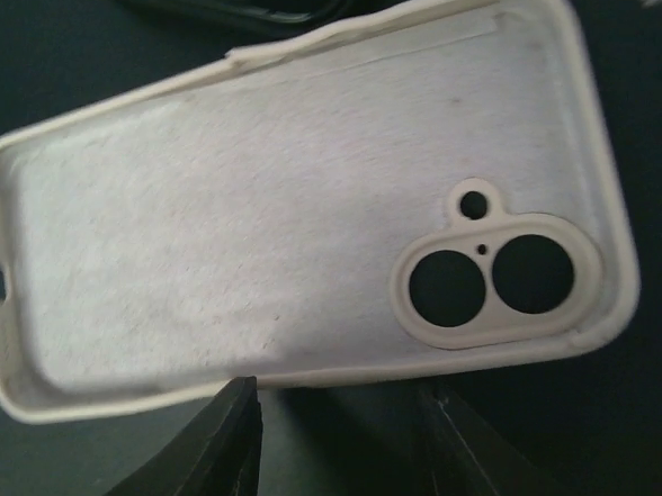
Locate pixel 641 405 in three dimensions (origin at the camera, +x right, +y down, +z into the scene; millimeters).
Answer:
(62, 31, 88)

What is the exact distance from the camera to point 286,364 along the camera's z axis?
10.1cm

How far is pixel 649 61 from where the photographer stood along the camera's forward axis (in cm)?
8.9

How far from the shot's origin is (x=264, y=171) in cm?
10.4

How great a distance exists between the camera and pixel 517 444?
93mm

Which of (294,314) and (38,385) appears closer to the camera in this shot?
(294,314)

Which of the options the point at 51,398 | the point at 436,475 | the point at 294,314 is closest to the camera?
the point at 436,475

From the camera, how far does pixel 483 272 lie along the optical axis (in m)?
0.093

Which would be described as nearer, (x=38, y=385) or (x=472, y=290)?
(x=472, y=290)

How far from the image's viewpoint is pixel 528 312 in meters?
0.090

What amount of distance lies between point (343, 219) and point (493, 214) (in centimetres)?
3.2

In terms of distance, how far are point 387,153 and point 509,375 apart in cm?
5.4

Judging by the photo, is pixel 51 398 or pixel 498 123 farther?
pixel 51 398

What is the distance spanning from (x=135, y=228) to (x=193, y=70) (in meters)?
0.044

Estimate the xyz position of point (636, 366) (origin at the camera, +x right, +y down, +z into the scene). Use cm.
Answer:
(6.1, 2.4, 8.8)

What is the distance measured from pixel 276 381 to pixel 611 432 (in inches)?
2.78

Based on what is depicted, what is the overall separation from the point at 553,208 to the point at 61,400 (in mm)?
135

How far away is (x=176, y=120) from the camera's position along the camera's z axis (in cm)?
11.4

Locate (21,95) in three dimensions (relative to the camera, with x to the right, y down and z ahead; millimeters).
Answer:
(-93, -46, 129)

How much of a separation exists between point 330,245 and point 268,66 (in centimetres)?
4.6

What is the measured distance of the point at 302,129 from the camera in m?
0.102

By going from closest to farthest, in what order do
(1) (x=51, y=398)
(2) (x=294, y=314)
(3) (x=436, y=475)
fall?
(3) (x=436, y=475)
(2) (x=294, y=314)
(1) (x=51, y=398)

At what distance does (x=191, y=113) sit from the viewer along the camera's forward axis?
0.369 ft
